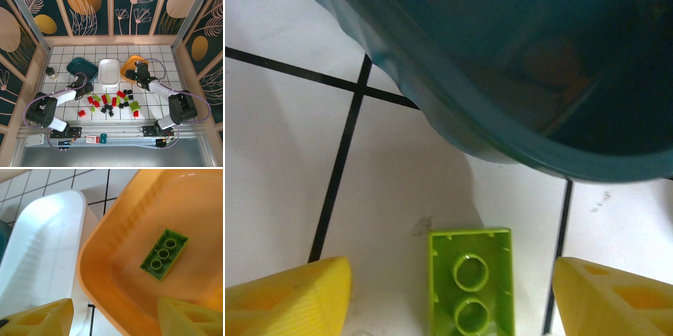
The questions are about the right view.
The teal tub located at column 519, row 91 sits 12.3cm from the camera.
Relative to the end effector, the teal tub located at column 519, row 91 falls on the right.
